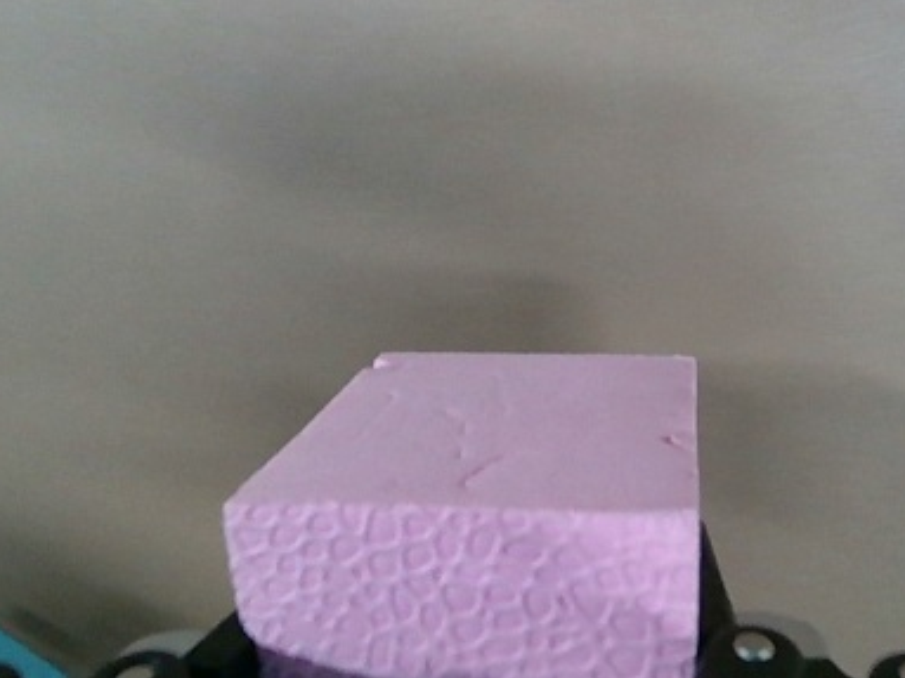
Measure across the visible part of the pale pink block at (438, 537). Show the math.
Physical size ≈ 5.8 cm
Edge pixels: (227, 533), (697, 542)
Size in pixels = sqrt((697 - 227)^2 + (542 - 533)^2) = 470 px
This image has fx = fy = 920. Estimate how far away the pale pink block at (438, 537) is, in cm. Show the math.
Depth = focal length * physical size / size in pixels = 920 * 5.8 / 470 = 11.4 cm
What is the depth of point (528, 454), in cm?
12.5
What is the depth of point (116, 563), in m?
0.280
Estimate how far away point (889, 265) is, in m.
0.218
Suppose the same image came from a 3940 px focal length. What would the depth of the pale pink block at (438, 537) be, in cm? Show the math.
Depth = focal length * physical size / size in pixels = 3940 * 5.8 / 470 = 48.6 cm
